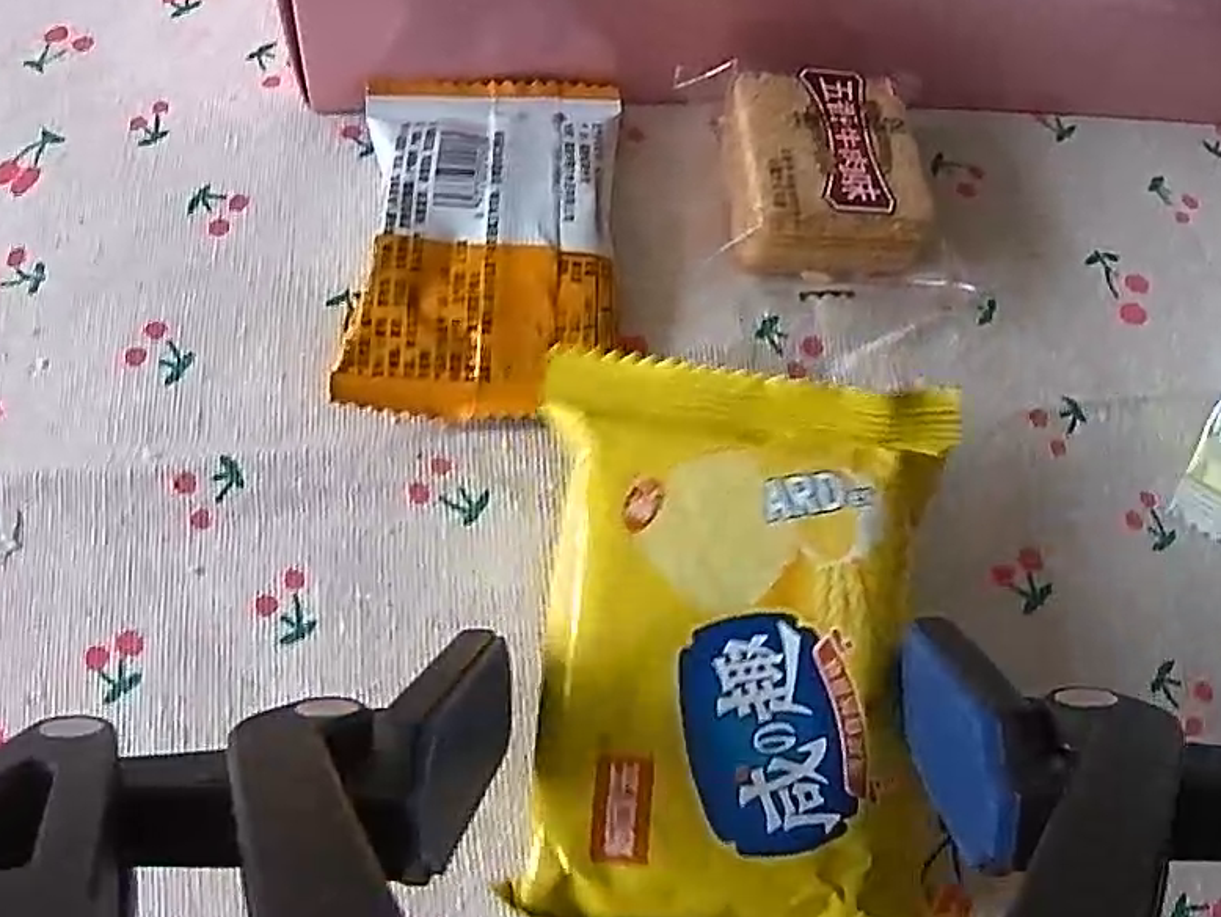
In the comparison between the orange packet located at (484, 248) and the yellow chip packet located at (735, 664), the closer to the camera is the yellow chip packet.
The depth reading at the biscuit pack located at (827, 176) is 209 millimeters.
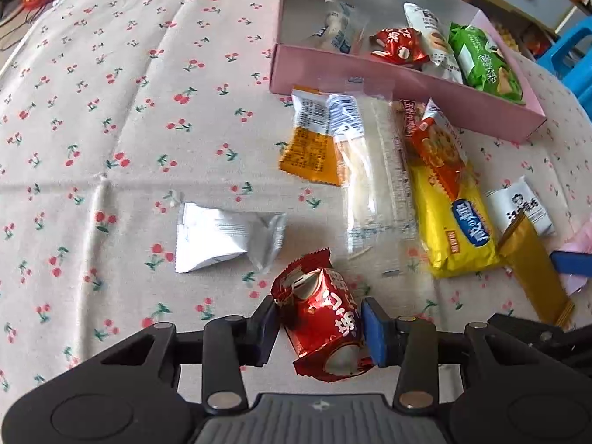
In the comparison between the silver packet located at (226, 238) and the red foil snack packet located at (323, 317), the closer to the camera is the red foil snack packet.
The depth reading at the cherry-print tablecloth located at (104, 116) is 188 millimeters.
